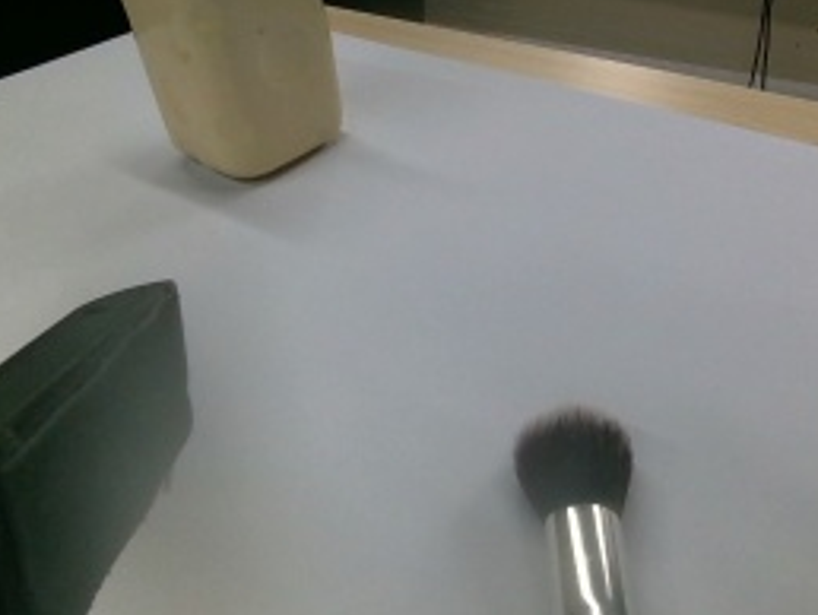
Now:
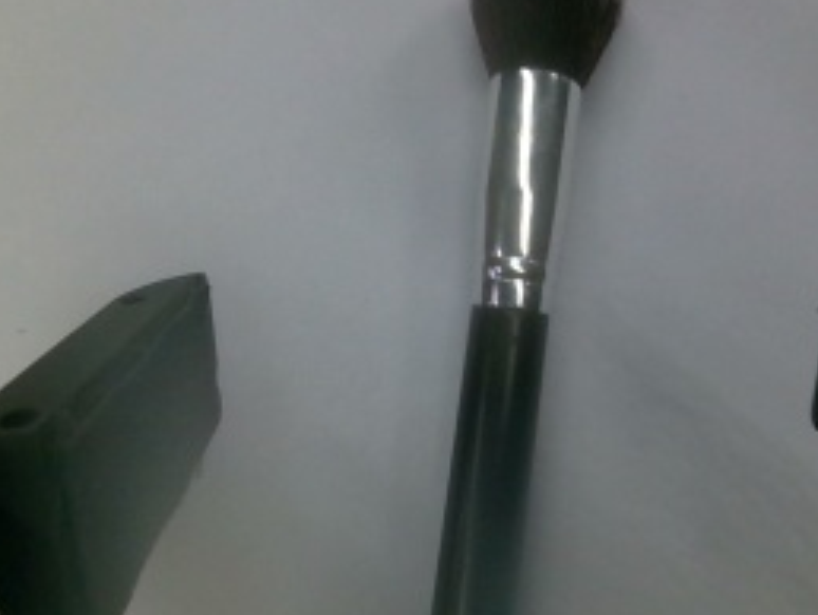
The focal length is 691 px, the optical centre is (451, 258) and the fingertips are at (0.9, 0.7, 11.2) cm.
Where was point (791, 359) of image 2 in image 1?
out of view
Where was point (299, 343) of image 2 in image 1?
out of view
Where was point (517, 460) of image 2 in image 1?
out of view
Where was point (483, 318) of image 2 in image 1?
out of view
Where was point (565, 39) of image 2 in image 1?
[600, 477]
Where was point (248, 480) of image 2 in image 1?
out of view
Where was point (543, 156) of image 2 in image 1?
[605, 575]
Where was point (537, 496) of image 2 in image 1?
out of view
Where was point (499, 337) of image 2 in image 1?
out of view
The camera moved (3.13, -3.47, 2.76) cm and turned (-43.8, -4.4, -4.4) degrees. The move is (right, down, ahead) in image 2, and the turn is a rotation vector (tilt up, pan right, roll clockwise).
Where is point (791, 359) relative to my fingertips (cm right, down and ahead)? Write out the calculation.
Same point in image 1: out of view, so can't triangulate
Depth ≈ 14.9 cm
Right of the camera = (x − centre x) × depth / focal length = (791 − 451) × 14.9 / 691 = 7.3 cm
Down from the camera = (y − centre y) × depth / focal length = (359 − 258) × 14.9 / 691 = 2.2 cm
From the fingertips = (right, down, depth) − fingertips = (7.3, 2.2, 14.9) − (0.9, 0.7, 11.2) = (6.4, 1.5, 3.7) cm
Between the fingers? no
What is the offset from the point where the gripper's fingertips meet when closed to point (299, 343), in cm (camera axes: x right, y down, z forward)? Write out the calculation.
Same point in image 1: out of view, so can't triangulate
Depth ≈ 16.1 cm
Right of the camera = (x − centre x) × depth / focal length = (299 − 451) × 16.1 / 691 = -3.5 cm
Down from the camera = (y − centre y) × depth / focal length = (343 − 258) × 16.1 / 691 = 2.0 cm
From the fingertips = (right, down, depth) − fingertips = (-3.5, 2.0, 16.1) − (0.9, 0.7, 11.2) = (-4.4, 1.3, 4.9) cm
Between the fingers? no
